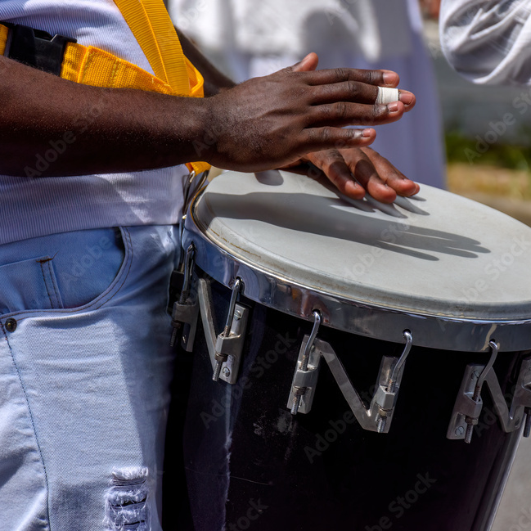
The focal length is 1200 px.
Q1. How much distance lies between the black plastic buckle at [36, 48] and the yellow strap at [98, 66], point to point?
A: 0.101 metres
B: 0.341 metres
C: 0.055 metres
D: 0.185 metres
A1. C: 0.055 metres

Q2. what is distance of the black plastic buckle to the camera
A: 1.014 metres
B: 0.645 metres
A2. A: 1.014 metres

